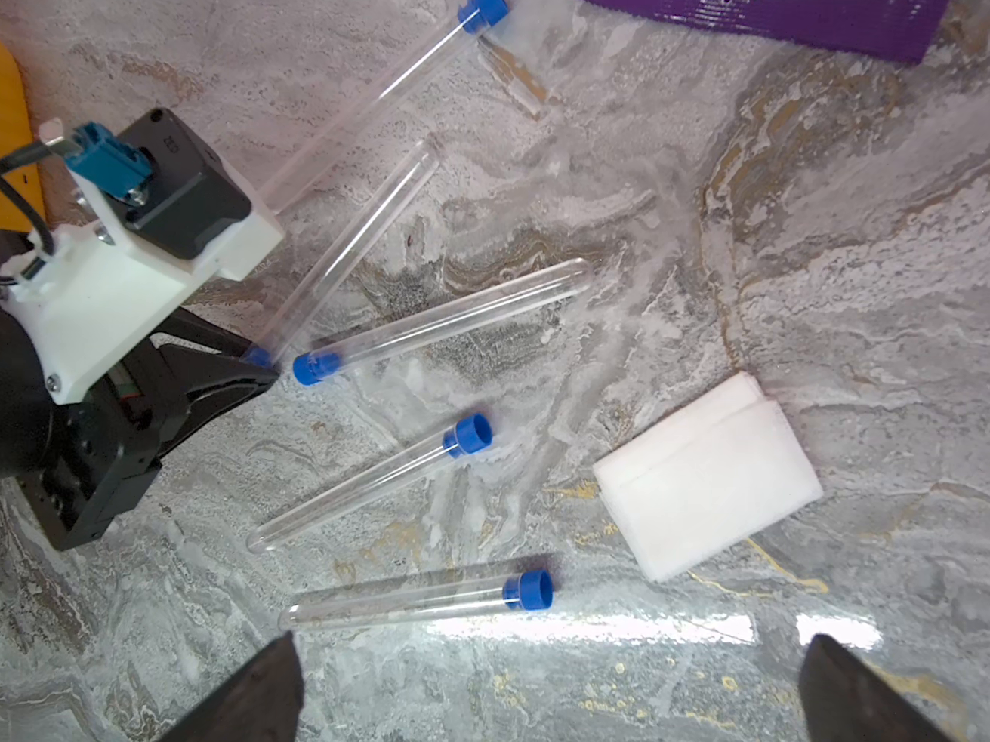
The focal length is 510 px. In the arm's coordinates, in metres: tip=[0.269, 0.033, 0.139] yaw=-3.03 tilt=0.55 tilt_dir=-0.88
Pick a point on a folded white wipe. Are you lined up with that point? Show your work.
Folded white wipe: at (703, 481)
Going straight down, the gripper lands at: (639, 505)
Error right in the picture ≈ 0.025 m
Error up in the picture ≈ 0.011 m
Picture right, in the arm's axes = (cos(yaw), sin(yaw)) = (cos(-3.03), sin(-3.03)) = (-0.994, -0.111)
Picture up, in the arm's axes = (-sin(yaw), cos(yaw)) = (0.111, -0.994)
Move = error right × picture right + error up × picture up = 0.025 × (-0.994, -0.111) + 0.011 × (0.111, -0.994) = (-0.024, -0.014) m
Goal = tip + move = (0.269, 0.033) + (-0.024, -0.014) = (0.245, 0.019) m
Length of the move = √((-0.024)² + (-0.014)²) = 0.028 m
Lined up (within 0.02 m)? 0.028 ≥ 0.02, so no
